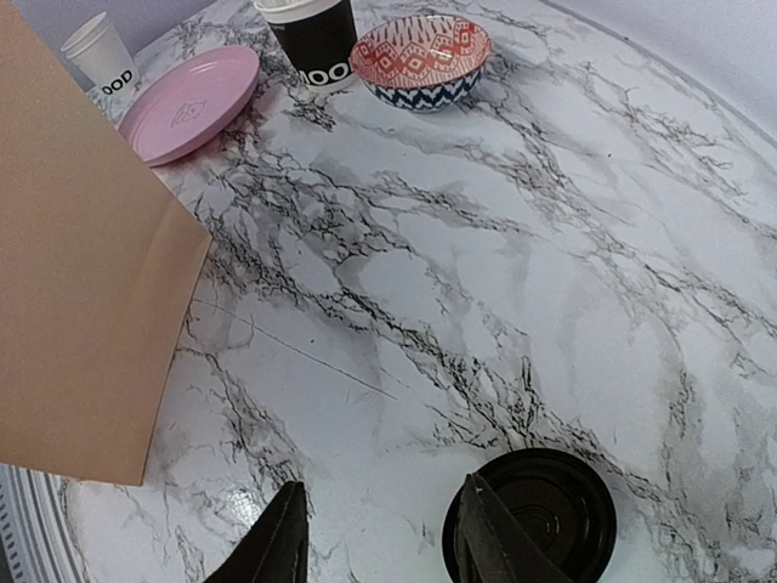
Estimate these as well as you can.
For a straight-on approach to the black lid, shift the end effector 9 cm right and 9 cm down.
Along the gripper's pointing direction, the black lid lies ahead of the fingertips by 6 cm.
The in-plane displacement between the gripper axis and the patterned bowl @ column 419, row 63 amounts to 4 cm right and 12 cm up.
Measured from the camera, the patterned bowl is 35 cm away.
